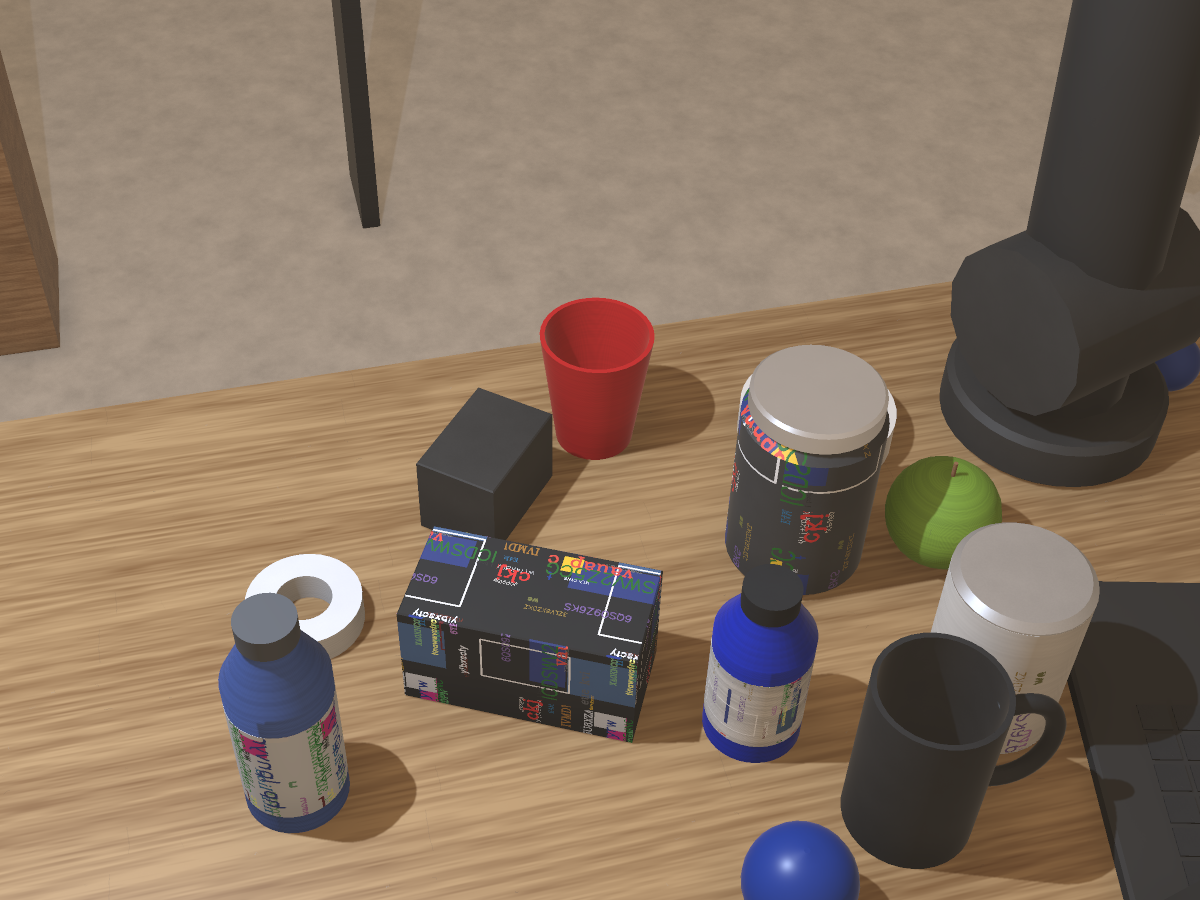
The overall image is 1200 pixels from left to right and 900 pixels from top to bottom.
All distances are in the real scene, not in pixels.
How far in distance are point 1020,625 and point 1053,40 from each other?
2.705 m

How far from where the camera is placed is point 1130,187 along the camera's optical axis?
0.860 m

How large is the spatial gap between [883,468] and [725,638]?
25.0 cm

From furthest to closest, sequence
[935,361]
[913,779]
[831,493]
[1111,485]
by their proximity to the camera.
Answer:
[935,361], [1111,485], [831,493], [913,779]

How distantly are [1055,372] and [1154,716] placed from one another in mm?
205

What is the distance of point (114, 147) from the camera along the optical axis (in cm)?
284.7

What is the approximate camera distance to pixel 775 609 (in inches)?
29.92

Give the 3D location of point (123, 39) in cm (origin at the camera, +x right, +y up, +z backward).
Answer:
(-94.6, 81.5, -310.9)

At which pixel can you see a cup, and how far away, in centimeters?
(592, 395), 93.8 centimeters

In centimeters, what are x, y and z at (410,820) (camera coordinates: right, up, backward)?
(-9.7, -19.0, -80.1)

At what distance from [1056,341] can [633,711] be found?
0.330 m

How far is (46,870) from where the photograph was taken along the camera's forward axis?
776mm

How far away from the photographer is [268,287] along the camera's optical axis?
8.459ft

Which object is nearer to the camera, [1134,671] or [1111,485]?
[1134,671]

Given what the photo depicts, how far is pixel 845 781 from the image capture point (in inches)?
31.61

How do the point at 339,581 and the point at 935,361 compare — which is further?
the point at 935,361

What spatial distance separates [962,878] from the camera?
2.579ft

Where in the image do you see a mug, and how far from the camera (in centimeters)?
[920, 779], 73.5 centimeters

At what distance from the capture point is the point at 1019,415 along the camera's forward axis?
976 mm
